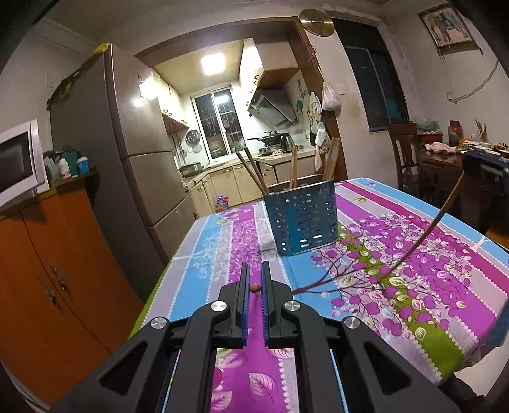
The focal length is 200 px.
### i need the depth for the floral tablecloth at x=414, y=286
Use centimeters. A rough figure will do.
Approximately 22 cm.

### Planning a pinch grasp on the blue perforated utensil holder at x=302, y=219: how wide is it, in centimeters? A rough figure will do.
Approximately 14 cm.

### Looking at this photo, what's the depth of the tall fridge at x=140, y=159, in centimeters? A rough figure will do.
Approximately 81 cm.

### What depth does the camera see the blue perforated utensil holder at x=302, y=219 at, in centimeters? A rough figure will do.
Approximately 38 cm.

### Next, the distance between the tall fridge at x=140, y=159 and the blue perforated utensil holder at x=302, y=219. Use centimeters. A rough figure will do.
Approximately 83 cm.

